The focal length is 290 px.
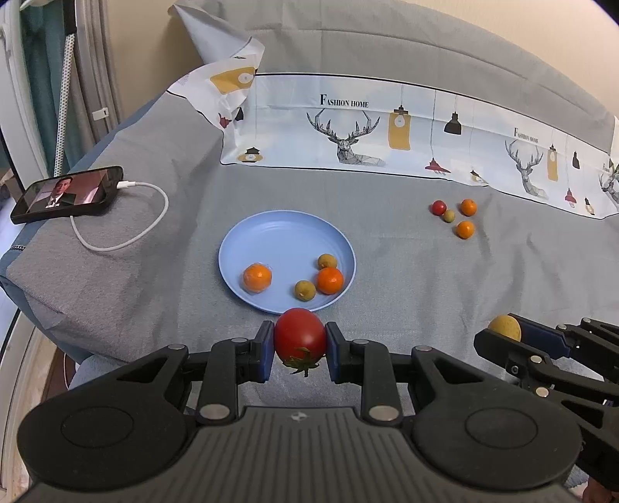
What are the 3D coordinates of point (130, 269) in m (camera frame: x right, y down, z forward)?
(-0.179, 0.011, 0.263)

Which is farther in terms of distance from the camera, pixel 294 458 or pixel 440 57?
pixel 440 57

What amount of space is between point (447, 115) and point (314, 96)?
37.0 cm

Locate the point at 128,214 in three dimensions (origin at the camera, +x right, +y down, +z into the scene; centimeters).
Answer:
(-19.4, -5.0, 27.8)

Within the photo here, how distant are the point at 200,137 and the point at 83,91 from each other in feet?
1.694

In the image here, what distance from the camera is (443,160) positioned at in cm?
69.7

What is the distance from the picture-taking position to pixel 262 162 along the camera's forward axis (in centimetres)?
62.9

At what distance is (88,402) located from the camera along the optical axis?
5.1cm

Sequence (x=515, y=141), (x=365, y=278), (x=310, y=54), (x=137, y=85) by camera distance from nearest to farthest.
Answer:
(x=365, y=278)
(x=310, y=54)
(x=515, y=141)
(x=137, y=85)

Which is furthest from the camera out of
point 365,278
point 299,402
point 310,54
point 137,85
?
point 137,85

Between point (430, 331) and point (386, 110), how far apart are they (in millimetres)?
575

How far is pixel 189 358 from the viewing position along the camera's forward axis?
9.2cm

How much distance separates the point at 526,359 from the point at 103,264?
1.113ft

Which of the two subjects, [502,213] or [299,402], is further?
[502,213]

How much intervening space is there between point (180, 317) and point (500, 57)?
1009 mm

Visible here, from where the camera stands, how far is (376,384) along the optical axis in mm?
73

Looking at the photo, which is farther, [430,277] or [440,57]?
[440,57]

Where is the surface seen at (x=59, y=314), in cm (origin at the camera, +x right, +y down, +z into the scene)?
(-21.3, 4.9, 18.3)

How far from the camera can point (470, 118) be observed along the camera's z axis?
646mm

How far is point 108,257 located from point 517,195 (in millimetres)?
931

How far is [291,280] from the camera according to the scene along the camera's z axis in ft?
1.330

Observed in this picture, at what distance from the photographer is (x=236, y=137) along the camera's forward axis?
683 mm

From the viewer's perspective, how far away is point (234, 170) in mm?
593
